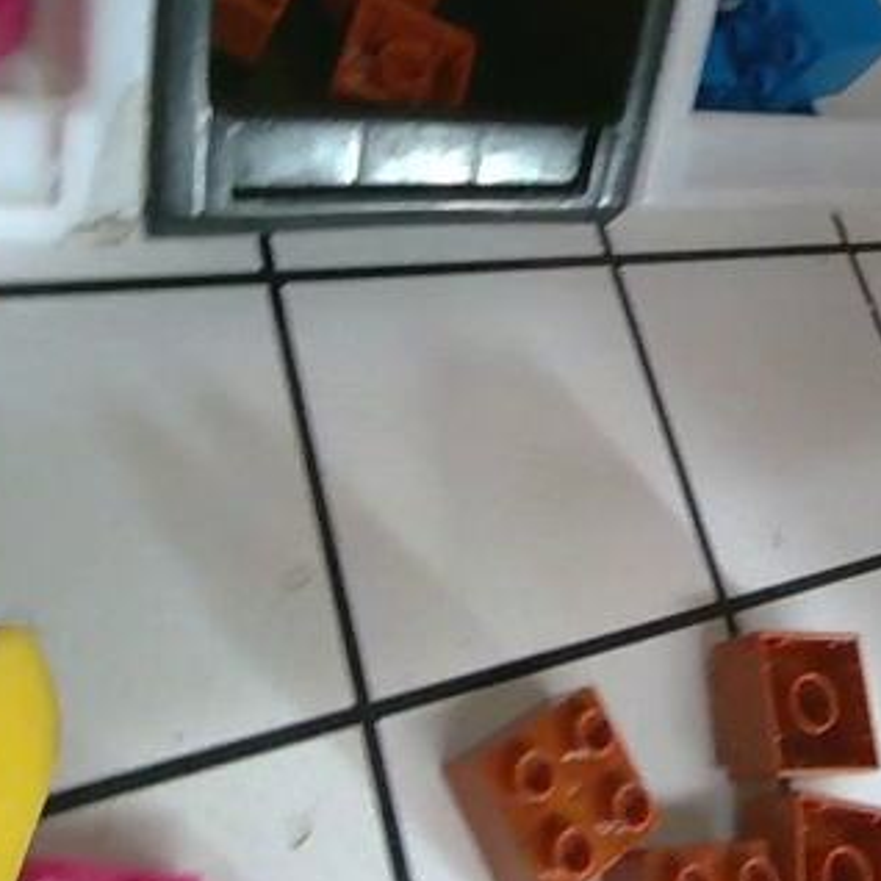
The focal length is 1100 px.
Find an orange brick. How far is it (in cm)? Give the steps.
Position in the image: (555, 802)
Edges: (512, 724), (593, 879)
Apparent size = sqrt((593 - 512)^2 + (879 - 724)^2) = 175 px
Physical size: about 3.2 cm
Distance = focal length * physical size / apparent size = 1100 * 3.2 / 175 = 20.1 cm
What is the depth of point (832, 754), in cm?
25.6
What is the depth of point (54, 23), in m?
0.22
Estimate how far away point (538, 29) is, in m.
0.29
